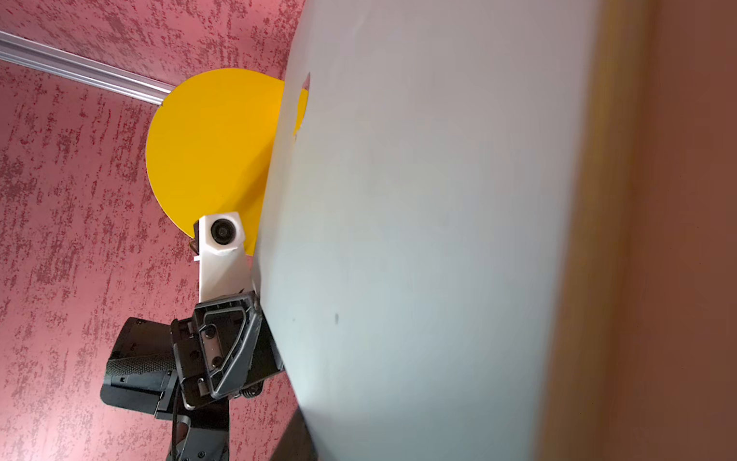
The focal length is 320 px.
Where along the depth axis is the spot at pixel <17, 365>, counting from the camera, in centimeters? 51.4 centimeters.
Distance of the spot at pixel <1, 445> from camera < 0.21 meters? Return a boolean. False
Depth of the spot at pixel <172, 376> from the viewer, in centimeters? 28.8 centimeters.
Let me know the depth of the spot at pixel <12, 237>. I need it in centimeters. 51.5 centimeters.
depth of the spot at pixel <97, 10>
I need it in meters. 0.400 meters.
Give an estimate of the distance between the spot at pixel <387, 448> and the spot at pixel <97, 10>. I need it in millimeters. 576 millimeters.
